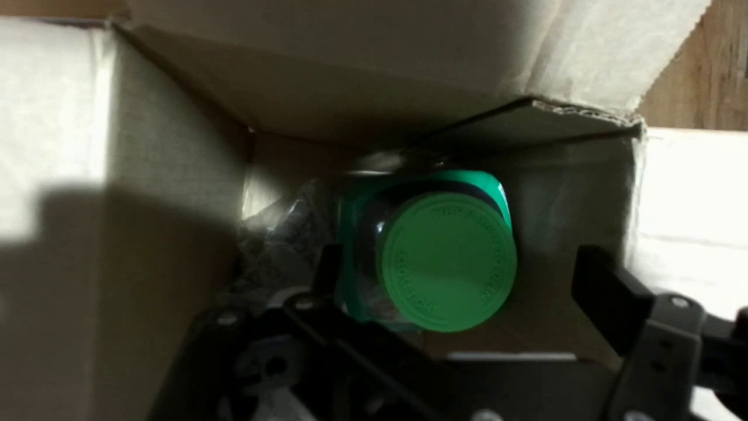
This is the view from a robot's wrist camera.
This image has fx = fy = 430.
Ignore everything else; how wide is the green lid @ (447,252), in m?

0.06 metres

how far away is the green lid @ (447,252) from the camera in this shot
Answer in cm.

17 centimetres

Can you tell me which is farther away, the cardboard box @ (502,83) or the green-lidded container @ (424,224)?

The green-lidded container

